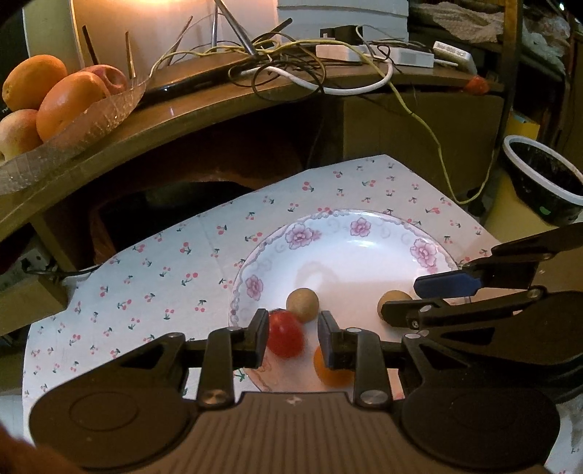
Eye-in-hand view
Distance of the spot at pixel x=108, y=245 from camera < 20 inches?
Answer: Yes.
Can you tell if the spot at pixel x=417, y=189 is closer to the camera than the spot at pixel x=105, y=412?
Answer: No.
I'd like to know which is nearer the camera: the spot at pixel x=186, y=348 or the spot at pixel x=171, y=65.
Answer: spot at pixel x=186, y=348
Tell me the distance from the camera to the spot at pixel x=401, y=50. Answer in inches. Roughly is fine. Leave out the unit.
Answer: 15
